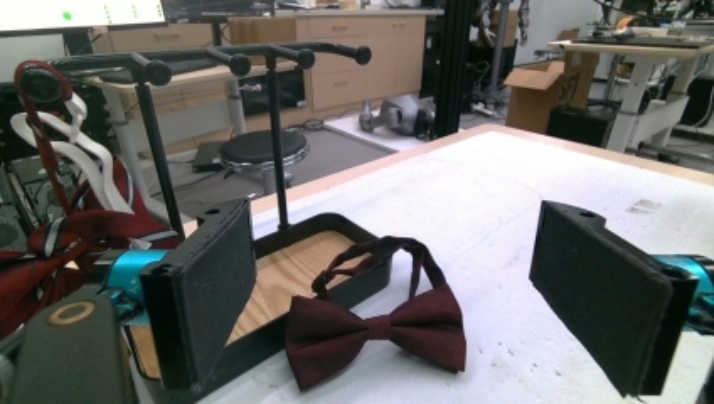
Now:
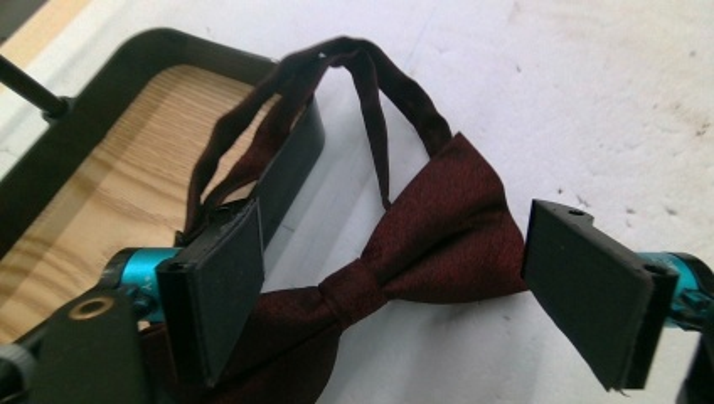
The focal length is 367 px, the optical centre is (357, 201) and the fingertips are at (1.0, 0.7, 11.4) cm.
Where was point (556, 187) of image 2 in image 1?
[498, 341]
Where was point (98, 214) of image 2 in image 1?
[274, 271]
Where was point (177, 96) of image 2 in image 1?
[328, 242]
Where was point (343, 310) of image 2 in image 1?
[372, 327]
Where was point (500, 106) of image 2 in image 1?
[483, 299]
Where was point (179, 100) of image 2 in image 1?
[329, 243]
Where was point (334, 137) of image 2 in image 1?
[393, 284]
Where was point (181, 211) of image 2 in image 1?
[310, 281]
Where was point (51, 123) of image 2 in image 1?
[277, 230]
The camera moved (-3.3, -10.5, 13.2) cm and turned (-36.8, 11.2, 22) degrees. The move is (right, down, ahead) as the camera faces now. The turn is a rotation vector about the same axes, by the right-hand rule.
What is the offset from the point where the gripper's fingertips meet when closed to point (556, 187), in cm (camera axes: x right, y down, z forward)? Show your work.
Same point in image 1: (498, 341)
Lens distortion: small
With the camera's turn undone = (498, 341) rotated by (36.8, -11.2, -22) degrees = (415, 53)
Shift in x = 415 − 556 = -141 px
Pixels from centre = 415 − 357 = 58 px
Depth = (focal length × move right − pixels from centre × move ahead) / shift = (367 × (-3.3) − 58 × 13.2) / (-141) = (-1211.1 − 765.6) / (-141) = -1976.7 / (-141) = 14.0 cm
Right of the camera = (x − centre x) × depth / focal length = (556 − 357) × 14.0 / 367 = 7.6 cm
Down from the camera = (y − centre y) × depth / focal length = (187 − 201) × 14.0 / 367 = -0.5 cm
Offset = (right, down, depth) − fingertips = (7.6, -0.5, 14.0) − (1.0, 0.7, 11.4) = (6.6, -1.2, 2.6) cm
Between the fingers? no
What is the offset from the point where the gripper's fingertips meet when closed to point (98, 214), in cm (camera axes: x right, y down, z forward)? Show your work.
Same point in image 1: (274, 271)
Lens distortion: small
With the camera's turn undone = (274, 271) rotated by (36.8, -11.2, -22) degrees = (173, 72)
Shift in y = 72 − 214 = -142 px
Pixels from centre = 72 − 201 = -129 px
Depth = (focal length × move down − pixels from centre × move ahead) / shift = (367 × (-10.5) − (-129) × 13.2) / (-142) = (-3853.5 − (-1702.8)) / (-142) = -2150.7 / (-142) = 15.1 cm
Right of the camera = (x − centre x) × depth / focal length = (98 − 357) × 15.1 / 367 = -10.7 cm
Down from the camera = (y − centre y) × depth / focal length = (214 − 201) × 15.1 / 367 = 0.5 cm
Offset = (right, down, depth) − fingertips = (-10.7, 0.5, 15.1) − (1.0, 0.7, 11.4) = (-11.7, -0.2, 3.7) cm
Between the fingers? no
